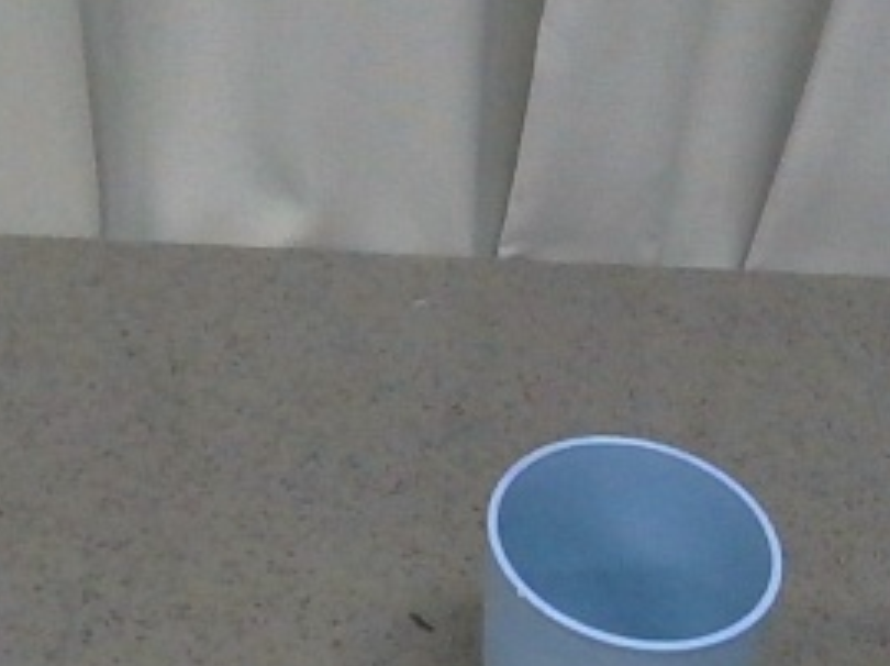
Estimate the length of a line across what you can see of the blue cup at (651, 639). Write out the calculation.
Real size ≈ 7.2 cm
Edge pixels: (486, 639), (756, 639)
Size in pixels = 756 − 486 = 270 px
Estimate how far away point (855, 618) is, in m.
0.475
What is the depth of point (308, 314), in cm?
61.2
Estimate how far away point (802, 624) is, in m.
0.471
